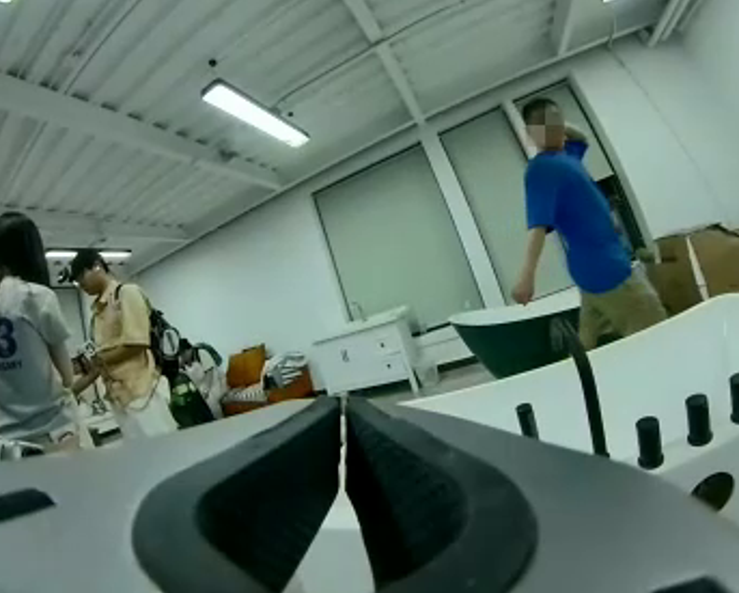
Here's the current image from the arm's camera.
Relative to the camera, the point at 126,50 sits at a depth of 133.3 centimeters.
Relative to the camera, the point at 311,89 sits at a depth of 234.3 centimeters.
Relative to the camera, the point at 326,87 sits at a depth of 250.7 centimeters.
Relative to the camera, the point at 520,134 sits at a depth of 313.7 centimeters.
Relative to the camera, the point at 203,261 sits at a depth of 469.8 centimeters.
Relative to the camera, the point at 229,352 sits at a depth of 466.1 centimeters.
